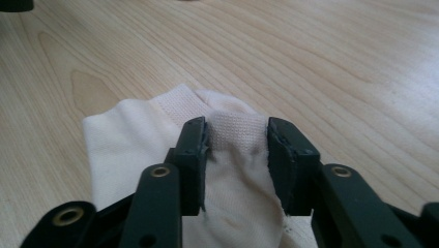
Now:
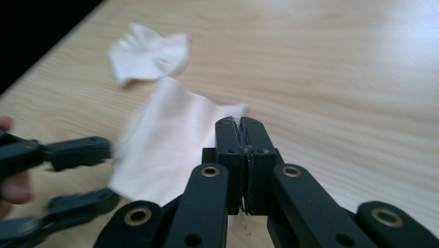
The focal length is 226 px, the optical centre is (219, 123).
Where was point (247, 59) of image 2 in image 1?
[298, 19]
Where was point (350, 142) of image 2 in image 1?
[401, 181]
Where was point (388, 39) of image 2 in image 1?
out of view
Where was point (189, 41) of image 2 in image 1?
out of view
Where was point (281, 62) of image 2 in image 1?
[340, 40]
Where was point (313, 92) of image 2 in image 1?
[371, 95]
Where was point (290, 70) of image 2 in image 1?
[349, 55]
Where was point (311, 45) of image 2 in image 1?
[387, 35]
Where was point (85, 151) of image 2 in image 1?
moved
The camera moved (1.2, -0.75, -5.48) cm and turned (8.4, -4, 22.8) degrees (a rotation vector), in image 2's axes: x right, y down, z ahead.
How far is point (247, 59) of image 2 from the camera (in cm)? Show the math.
Match in image 1: (298, 19)
Lens distortion: small
Without the rotation = (298, 19) rotated by (-8.4, 4, -22.8) degrees = (271, 31)
Shift in y = 31 - 59 = -28 px
Pixels from centre = 31 - 123 = -92 px
Depth = (focal length · move down - pixels from centre · move ahead) / shift = (226 · (-0.75) - (-92) · (-5.48)) / (-28) = (-169.5 - 504.16) / (-28) = -673.66 / (-28) = 24.1 cm
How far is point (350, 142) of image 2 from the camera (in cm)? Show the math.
Match in image 1: (401, 181)
Lens distortion: small
Without the rotation = (401, 181) rotated by (-8.4, 4, -22.8) degrees = (450, 135)
Shift in x = 450 - 350 = 100 px
Pixels from centre = 450 - 219 = 231 px
Depth = (focal length · move right - pixels from centre · move ahead) / shift = (226 · 1.2 - 231 · (-5.48)) / 100 = (271.2 - (-1265.88)) / 100 = 1537.08 / 100 = 15.4 cm
